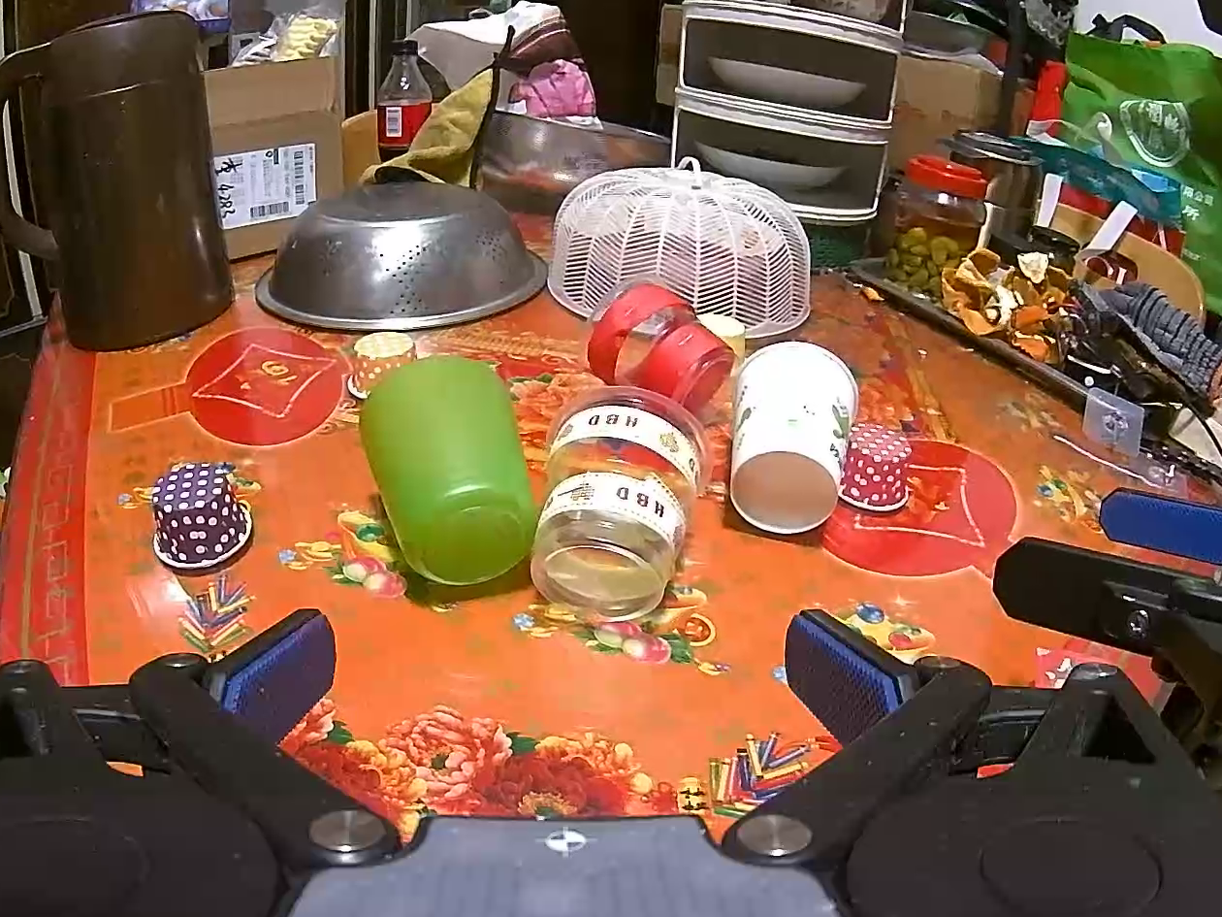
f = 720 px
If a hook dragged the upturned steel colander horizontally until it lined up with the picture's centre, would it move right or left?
Right
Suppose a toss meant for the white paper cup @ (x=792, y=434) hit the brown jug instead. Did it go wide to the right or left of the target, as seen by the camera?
Left
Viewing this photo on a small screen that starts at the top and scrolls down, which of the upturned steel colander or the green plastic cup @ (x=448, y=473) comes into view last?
The green plastic cup
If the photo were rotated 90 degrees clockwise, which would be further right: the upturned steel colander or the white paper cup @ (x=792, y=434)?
The upturned steel colander
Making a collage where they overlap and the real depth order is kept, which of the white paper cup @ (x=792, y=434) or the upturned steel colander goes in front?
The white paper cup
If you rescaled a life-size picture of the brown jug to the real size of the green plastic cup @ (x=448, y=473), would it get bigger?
No
